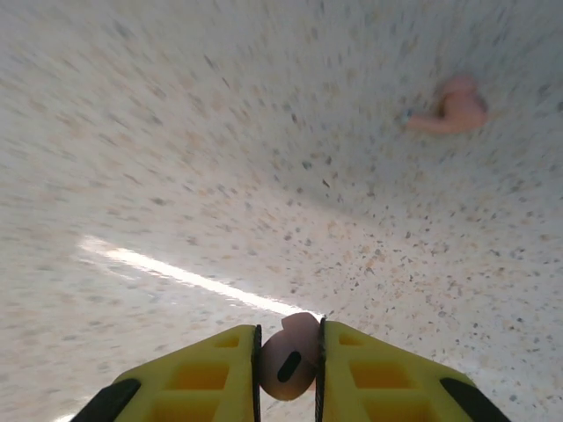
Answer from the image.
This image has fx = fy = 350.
Q1. Quick check: how far is the loose earbud @ column 449, row 112 from the held earbud @ column 288, row 356 (meters)? Answer in JSON.
A1. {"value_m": 0.12}

Q2. Of the held earbud @ column 288, row 356 and pixel column 152, row 104, which is a longer way from the camera? Answer in JSON.
A2. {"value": "pixel column 152, row 104"}

Q3. What is the distance between the camera and the loose earbud @ column 449, row 112 (meters)? Answer in JSON.
A3. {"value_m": 0.14}

Q4. What's the distance to pixel column 496, row 197 from the camera position (meters)? Answer in JSON.
A4. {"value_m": 0.15}

